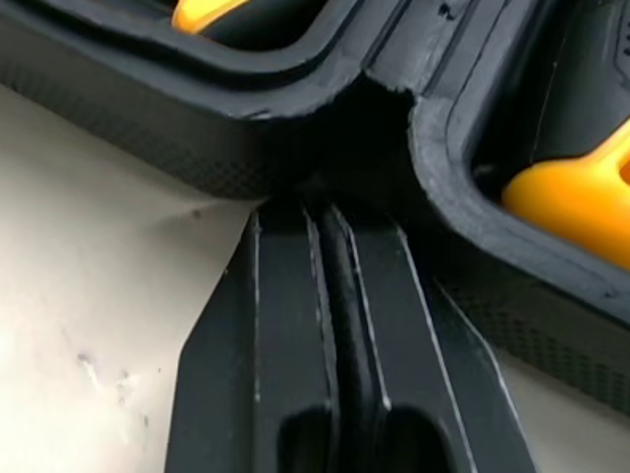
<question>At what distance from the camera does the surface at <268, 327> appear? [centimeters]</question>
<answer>6.1 centimeters</answer>
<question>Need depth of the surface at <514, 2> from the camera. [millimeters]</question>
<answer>87 millimeters</answer>
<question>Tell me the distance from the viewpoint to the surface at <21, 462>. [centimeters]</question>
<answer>8.1 centimeters</answer>
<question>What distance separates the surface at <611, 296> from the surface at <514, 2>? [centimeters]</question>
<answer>4.4 centimeters</answer>
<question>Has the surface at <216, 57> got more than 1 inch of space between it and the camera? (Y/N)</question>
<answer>Y</answer>
